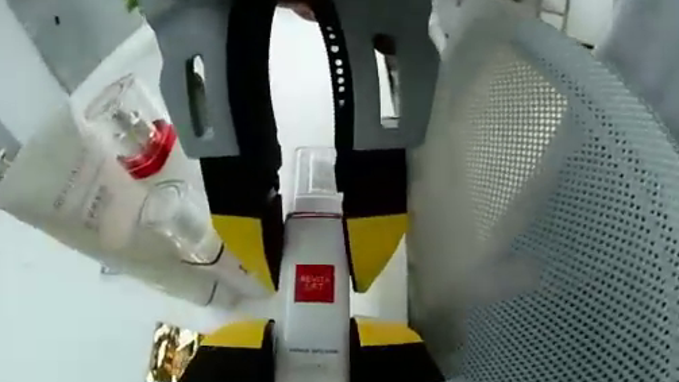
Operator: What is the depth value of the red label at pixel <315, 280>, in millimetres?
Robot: The red label at pixel <315, 280> sits about 112 mm away.
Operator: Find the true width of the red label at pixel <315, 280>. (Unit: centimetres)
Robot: The red label at pixel <315, 280>: about 1.5 cm.
